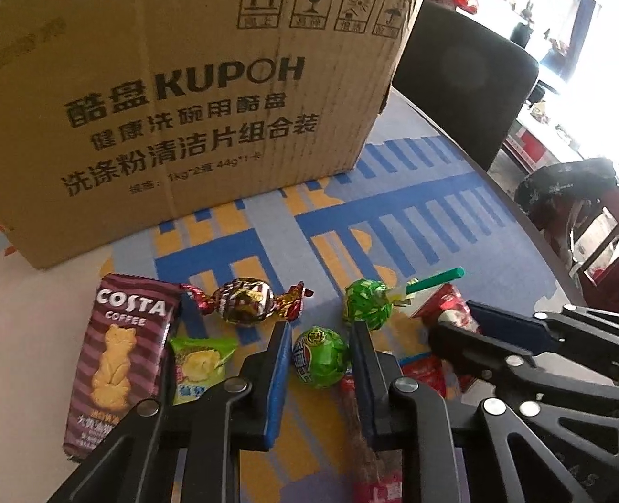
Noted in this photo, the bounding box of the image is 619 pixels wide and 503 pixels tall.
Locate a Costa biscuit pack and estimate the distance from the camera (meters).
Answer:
[121,352], 0.102 meters

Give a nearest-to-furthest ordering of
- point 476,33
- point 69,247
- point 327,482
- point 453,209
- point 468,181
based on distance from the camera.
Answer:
point 327,482 → point 69,247 → point 453,209 → point 468,181 → point 476,33

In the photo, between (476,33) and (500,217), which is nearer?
(500,217)

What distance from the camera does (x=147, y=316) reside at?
0.376 feet

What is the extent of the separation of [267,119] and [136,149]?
64 millimetres

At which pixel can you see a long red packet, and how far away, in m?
[372, 458], 0.099 m

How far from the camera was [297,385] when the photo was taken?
12.6cm

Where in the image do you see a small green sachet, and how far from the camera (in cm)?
(199, 364), 11.0 cm

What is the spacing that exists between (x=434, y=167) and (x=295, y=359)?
205mm

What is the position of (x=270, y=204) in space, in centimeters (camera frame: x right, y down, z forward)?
(-2.5, -2.9, 18.1)

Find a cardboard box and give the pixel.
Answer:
[171, 89]

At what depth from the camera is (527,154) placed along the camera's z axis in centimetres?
138.9

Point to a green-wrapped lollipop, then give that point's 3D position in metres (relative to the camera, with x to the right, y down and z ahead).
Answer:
(321, 357), at (0.005, 0.042, 0.111)

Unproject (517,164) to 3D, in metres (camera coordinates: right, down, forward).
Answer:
(1.329, -0.571, 1.481)

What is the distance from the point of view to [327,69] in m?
0.12

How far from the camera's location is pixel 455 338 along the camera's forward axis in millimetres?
116

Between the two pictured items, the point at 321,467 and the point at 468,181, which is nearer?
the point at 321,467

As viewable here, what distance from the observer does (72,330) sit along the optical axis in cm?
11.5

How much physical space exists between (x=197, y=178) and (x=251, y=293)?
0.07 metres

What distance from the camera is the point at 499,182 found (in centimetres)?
155.7

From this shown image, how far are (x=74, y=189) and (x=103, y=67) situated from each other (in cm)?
6.1

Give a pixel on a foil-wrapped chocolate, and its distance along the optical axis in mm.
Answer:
[247, 302], 124 mm

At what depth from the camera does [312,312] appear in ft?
0.48
